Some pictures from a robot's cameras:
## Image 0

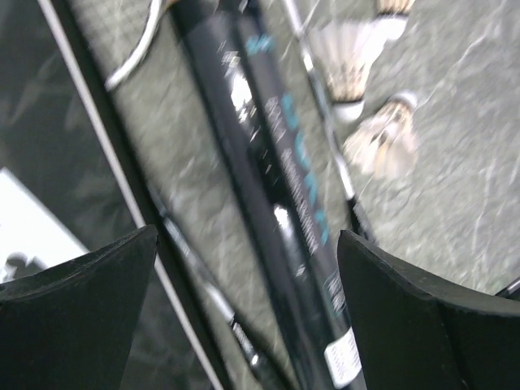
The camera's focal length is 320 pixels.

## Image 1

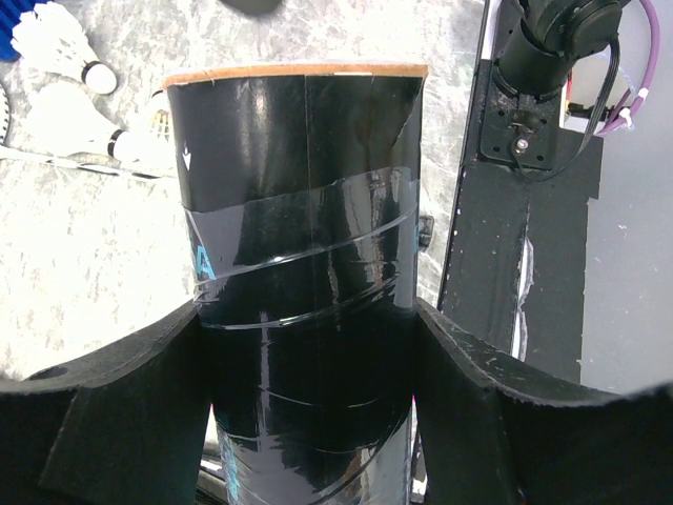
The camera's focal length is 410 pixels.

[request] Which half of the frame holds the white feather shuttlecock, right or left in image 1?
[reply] Left.
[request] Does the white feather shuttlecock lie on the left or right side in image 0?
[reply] Right.
